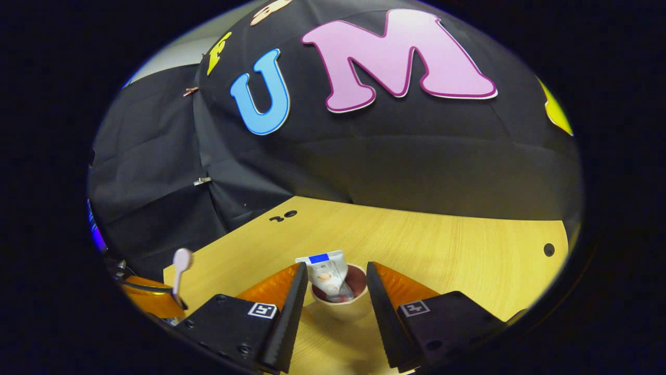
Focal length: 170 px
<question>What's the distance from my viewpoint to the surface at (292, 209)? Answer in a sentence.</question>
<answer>Along the camera's viewing axis, the surface at (292, 209) is 25.0 inches out.</answer>
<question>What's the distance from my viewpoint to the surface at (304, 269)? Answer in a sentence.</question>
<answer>Along the camera's viewing axis, the surface at (304, 269) is 5.5 inches out.</answer>
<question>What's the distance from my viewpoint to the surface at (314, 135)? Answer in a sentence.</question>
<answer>Along the camera's viewing axis, the surface at (314, 135) is 16.9 inches out.</answer>
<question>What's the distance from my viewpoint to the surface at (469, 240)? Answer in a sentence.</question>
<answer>Along the camera's viewing axis, the surface at (469, 240) is 10.1 inches out.</answer>
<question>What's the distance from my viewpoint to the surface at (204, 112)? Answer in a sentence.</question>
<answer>Along the camera's viewing axis, the surface at (204, 112) is 27.8 inches out.</answer>
